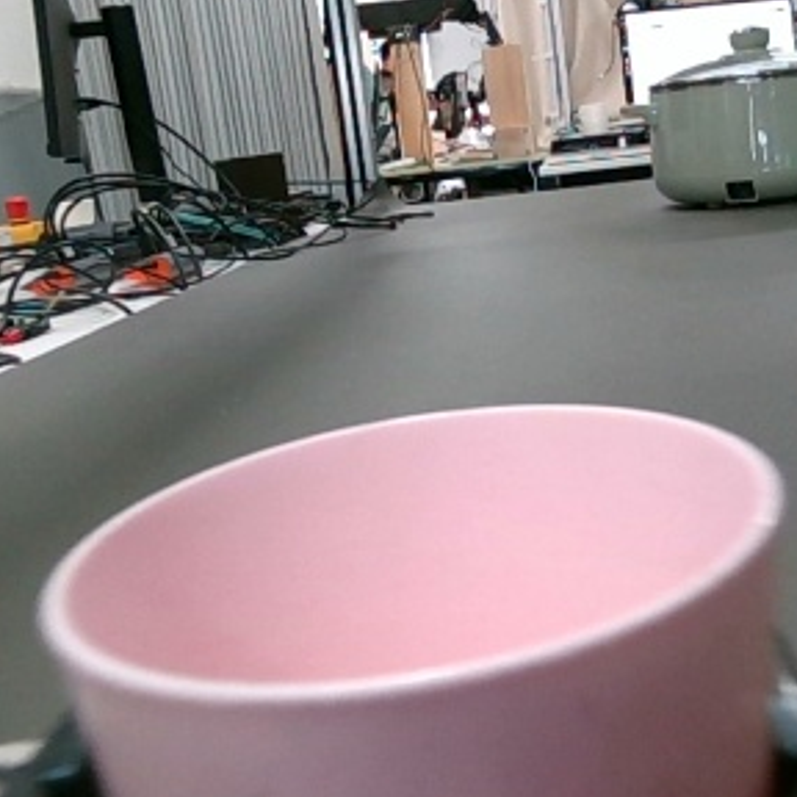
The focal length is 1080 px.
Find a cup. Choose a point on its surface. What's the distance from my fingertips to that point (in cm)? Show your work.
Where the fingertips would meet: at (465, 707), depth ≈ 16.4 cm
Cup: at (402, 712), depth ≈ 8.9 cm
Ahead = object depth - fingertip depth = 8.9 - 16.4 = -7.5 cm
Right of the fingertips ≈ 0.0 cm
Down from the fingertips ≈ -2.8 cm
Total distance = √(ahead² + right² + down²) = √((-7.5)² + 0.0² + (-2.8)²) = 8.0 cm
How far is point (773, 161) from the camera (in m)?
1.14
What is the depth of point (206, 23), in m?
2.93
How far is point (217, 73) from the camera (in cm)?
294.8
